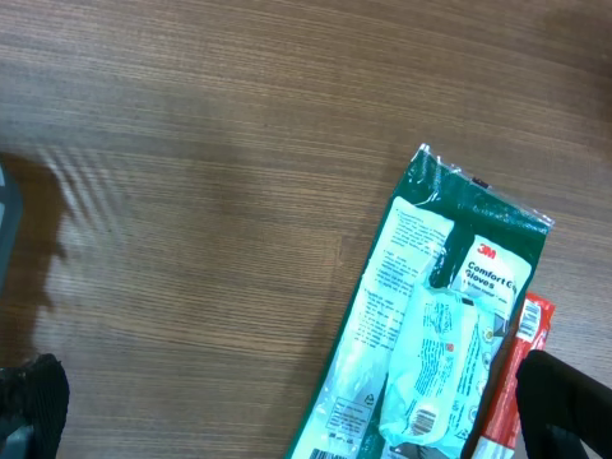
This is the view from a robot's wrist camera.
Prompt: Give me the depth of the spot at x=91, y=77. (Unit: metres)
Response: Approx. 0.307 m

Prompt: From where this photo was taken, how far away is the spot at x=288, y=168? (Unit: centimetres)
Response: Approx. 32.5 cm

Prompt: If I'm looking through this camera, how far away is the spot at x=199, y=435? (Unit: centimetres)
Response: Approx. 29.8 cm

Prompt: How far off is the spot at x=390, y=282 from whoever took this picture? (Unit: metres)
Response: Approx. 0.310 m

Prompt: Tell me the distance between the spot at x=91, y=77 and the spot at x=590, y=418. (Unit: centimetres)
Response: Approx. 34.9 cm

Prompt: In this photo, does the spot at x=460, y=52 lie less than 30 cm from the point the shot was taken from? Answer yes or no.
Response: No

